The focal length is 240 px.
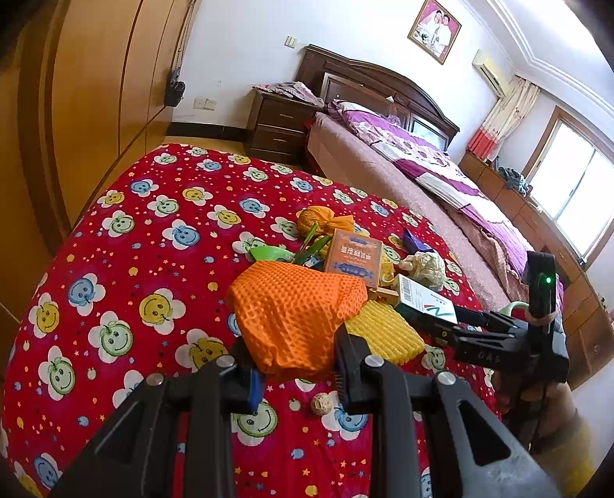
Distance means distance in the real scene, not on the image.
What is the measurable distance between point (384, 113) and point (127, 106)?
6.655 ft

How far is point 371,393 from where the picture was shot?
63mm

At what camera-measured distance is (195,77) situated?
131.6cm

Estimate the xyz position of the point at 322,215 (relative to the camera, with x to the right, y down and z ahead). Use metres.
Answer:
(0.019, -0.040, 0.283)

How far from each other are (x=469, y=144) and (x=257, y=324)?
371.8 cm

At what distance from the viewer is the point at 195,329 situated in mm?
157

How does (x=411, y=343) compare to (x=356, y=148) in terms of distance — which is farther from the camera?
(x=356, y=148)

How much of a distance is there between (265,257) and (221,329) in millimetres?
85

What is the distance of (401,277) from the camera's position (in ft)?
0.834

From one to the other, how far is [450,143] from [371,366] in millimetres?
3392

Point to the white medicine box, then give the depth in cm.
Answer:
(424, 300), 23.5 cm

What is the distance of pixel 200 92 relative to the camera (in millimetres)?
1423

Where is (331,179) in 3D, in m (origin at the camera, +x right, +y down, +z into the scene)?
(0.146, -0.410, 1.372)

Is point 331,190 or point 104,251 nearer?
point 104,251

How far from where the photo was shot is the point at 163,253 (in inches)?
7.58

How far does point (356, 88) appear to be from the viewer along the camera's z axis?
167.9cm

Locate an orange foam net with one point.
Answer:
(295, 309)

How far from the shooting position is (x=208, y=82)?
1.392 metres

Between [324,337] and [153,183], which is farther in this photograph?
[153,183]
